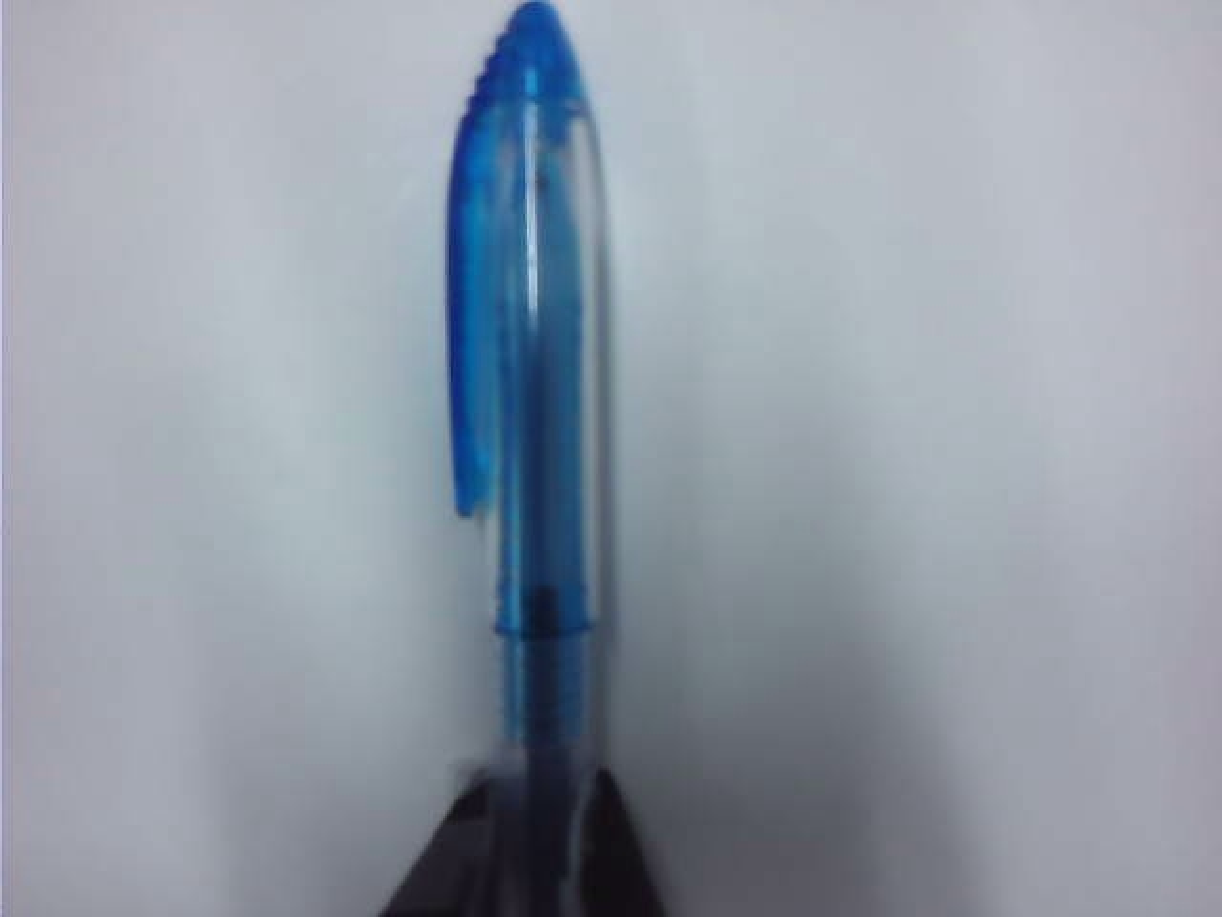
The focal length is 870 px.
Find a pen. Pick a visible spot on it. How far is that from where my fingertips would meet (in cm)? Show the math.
Where the fingertips would meet: pixel (540, 794), depth ~ 9.6 cm
Pen: pixel (524, 237), depth ~ 8.7 cm
Forward = object depth - fingertip depth = 8.7 - 9.6 = -0.9 cm
Right of the fingertips ~ -0.1 cm
Down from the fingertips ~ -5.9 cm
Total distance = sqrt(forward**2 + right**2 + down**2) = sqrt((-0.9)**2 + (-0.1)**2 + (-5.9)**2) = 6.0 cm
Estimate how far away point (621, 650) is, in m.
0.099
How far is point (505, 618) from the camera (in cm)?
9.0
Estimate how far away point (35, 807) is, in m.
0.103
